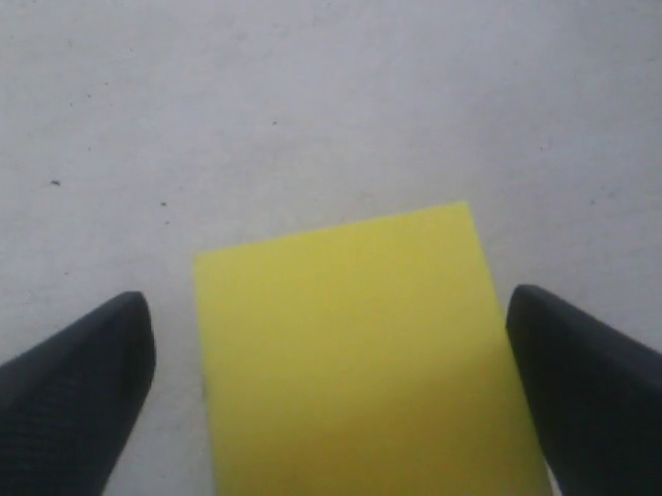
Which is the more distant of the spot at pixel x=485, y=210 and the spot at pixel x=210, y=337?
The spot at pixel x=485, y=210.
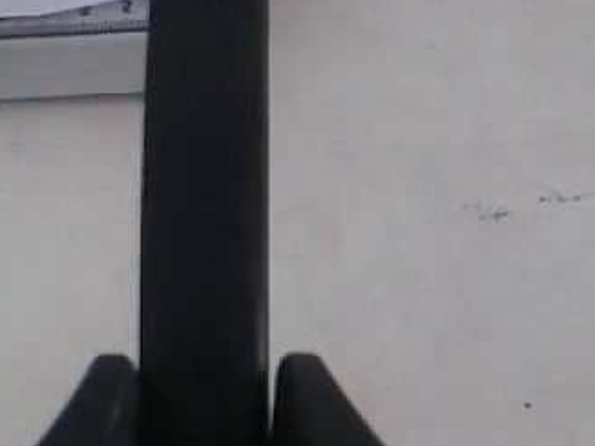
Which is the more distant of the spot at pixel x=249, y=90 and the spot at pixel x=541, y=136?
The spot at pixel x=541, y=136.
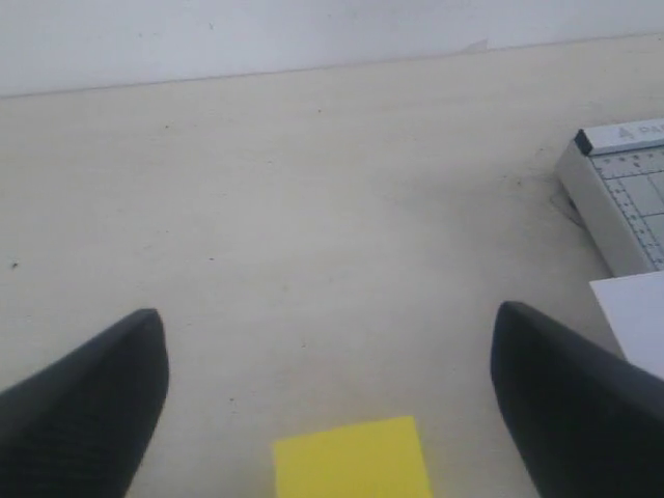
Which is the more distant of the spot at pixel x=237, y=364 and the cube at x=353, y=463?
The spot at pixel x=237, y=364.
